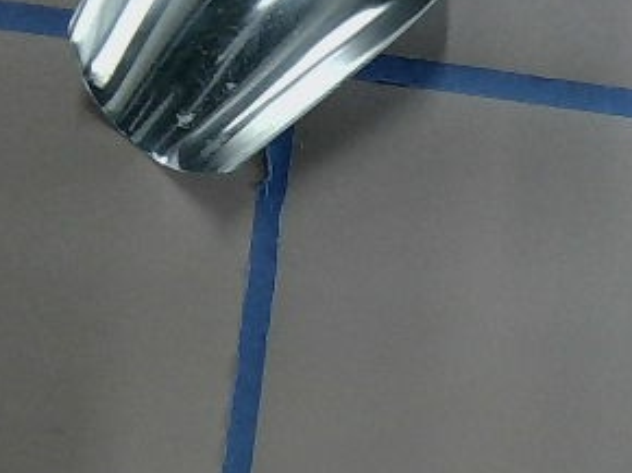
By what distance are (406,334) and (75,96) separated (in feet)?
0.462

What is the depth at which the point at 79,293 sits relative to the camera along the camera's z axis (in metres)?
0.348

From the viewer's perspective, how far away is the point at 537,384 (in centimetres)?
35.6

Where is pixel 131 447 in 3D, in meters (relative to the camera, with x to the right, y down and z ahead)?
(-0.064, 0.073, 0.347)

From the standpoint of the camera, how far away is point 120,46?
341 mm

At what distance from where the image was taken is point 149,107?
34.2 cm

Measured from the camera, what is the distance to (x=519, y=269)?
357mm

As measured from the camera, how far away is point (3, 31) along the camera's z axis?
0.349m

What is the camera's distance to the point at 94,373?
347 mm

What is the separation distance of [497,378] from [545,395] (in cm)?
1.9

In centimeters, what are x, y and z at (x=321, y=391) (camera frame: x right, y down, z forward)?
(0.2, 5.4, 35.2)

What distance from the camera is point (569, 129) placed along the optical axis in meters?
0.359

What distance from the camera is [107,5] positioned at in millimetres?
339

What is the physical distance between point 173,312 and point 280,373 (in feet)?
0.140

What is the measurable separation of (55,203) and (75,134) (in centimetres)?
2.5

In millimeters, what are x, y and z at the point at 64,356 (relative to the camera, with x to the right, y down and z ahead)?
(-86, 41, 347)

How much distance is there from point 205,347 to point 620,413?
15.0 cm

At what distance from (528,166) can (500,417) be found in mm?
90
